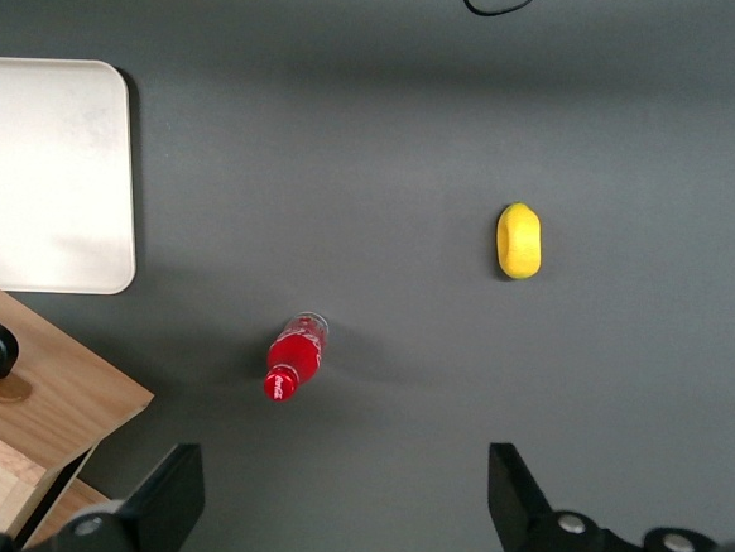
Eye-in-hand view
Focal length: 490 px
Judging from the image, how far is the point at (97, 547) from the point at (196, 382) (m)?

0.559 metres

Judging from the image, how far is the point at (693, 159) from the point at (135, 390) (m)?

0.656 metres

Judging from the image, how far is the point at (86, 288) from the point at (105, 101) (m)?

0.225 metres

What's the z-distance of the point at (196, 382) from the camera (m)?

0.616 metres

